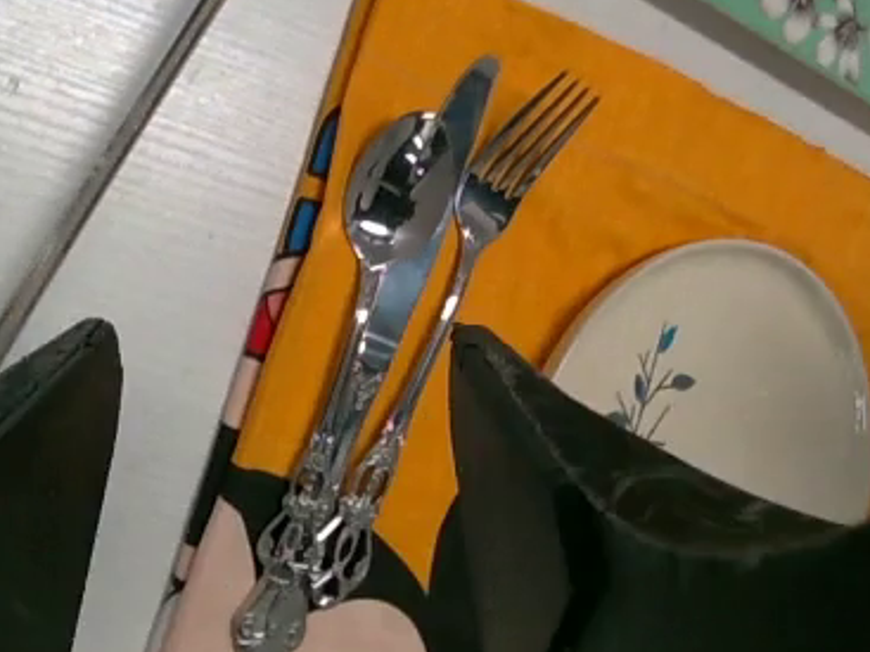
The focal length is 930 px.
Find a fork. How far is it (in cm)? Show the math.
Pixel: (513, 160)
Edges: (311, 588), (564, 74)
Size in pixels = √((564 − 311)² + (588 − 74)²) = 573 px
True size ≈ 20.8 cm
Distance = focal length × true size / size in pixels = 930 × 20.8 / 573 = 33.8 cm
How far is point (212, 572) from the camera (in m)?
0.304
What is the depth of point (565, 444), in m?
0.094
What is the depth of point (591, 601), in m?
0.072
